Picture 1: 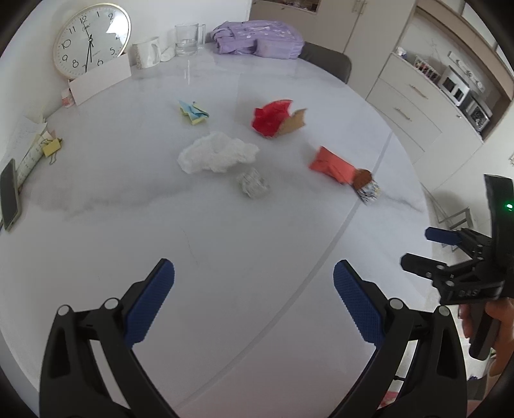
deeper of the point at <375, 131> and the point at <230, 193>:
The point at <375, 131>.
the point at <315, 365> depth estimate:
18.0 centimeters.
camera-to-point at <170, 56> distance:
48.0 centimeters.
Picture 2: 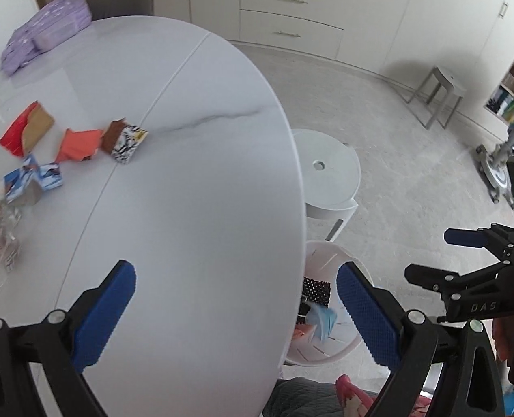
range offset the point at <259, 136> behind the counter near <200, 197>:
4.6 centimeters.
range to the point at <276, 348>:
21.0 centimeters.
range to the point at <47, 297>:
19.5 centimeters.
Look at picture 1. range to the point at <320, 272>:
24.0 centimeters.
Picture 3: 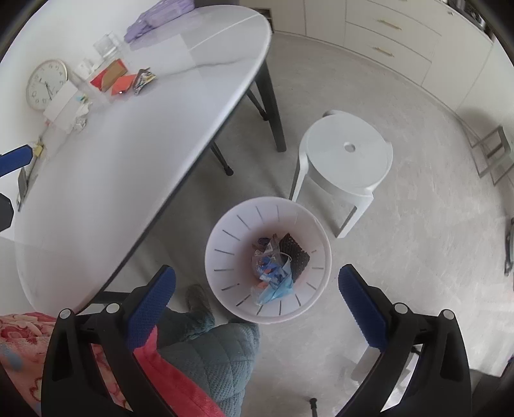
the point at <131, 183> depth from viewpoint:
20.8 centimeters.
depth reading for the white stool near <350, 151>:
51.9 centimeters.
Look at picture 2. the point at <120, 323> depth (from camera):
20.1 centimeters.
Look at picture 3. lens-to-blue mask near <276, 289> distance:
44.3 centimeters.
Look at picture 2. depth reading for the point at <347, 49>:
157.2 centimeters.
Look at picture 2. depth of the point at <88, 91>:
34.1 centimeters.
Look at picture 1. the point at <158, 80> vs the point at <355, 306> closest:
The point at <355, 306>.
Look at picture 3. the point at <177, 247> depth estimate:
99.7 centimeters.
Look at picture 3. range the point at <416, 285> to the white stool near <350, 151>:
80.6 centimeters.
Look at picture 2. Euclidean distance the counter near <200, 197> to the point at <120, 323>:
16.0 centimeters.
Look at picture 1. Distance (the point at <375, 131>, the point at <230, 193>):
44.7 centimeters.
